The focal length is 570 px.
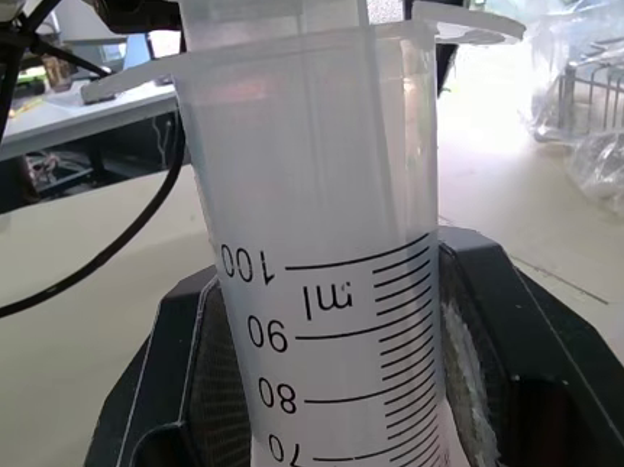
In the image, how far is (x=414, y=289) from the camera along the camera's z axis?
0.076 m

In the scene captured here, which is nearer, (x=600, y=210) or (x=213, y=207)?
(x=213, y=207)

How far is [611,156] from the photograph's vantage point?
450 millimetres

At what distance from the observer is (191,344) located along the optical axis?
0.070m

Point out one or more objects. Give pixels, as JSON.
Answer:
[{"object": "big clear plastic syringe", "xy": [320, 262]}]

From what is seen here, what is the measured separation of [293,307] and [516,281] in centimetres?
2.8

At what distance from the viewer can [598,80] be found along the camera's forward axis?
50.1cm

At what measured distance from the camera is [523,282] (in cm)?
7.3

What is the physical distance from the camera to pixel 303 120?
0.223 feet

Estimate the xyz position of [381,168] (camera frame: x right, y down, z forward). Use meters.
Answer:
(0.008, -0.008, 0.070)

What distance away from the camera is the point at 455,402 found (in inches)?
3.30

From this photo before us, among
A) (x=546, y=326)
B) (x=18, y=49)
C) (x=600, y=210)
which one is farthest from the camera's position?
(x=600, y=210)

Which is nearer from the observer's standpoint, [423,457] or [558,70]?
[423,457]

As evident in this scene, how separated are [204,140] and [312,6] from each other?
0.068 ft

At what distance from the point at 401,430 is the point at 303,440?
14mm

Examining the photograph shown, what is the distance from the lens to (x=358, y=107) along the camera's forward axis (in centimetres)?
6.8

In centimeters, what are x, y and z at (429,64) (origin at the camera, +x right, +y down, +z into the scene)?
(1.5, -2.1, 7.3)

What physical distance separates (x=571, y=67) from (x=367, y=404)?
1.733 ft
